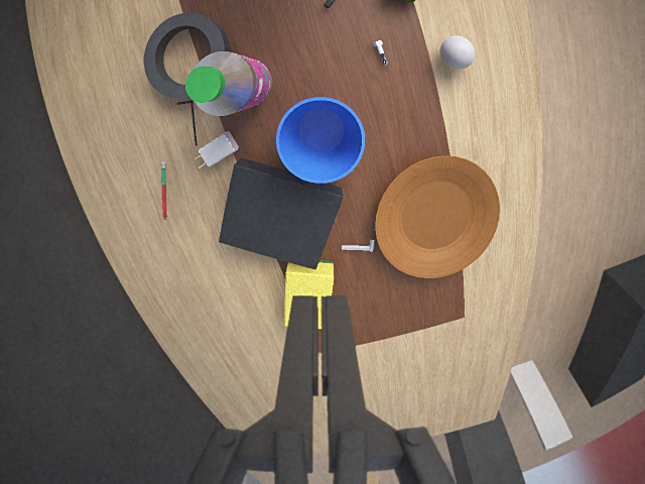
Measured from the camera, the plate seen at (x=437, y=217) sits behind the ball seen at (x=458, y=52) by 5.4 inches.
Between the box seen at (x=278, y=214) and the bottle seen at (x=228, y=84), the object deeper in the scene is the box.
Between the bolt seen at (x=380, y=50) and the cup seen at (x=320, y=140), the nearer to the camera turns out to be the bolt.
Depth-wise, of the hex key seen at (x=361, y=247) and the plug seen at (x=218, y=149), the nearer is the plug.
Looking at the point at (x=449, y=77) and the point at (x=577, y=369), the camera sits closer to the point at (x=449, y=77).
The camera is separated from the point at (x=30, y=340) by 13.4 inches.
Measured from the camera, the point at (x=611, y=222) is 46.1 inches away.
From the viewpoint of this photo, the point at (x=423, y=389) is 24.7 inches away.
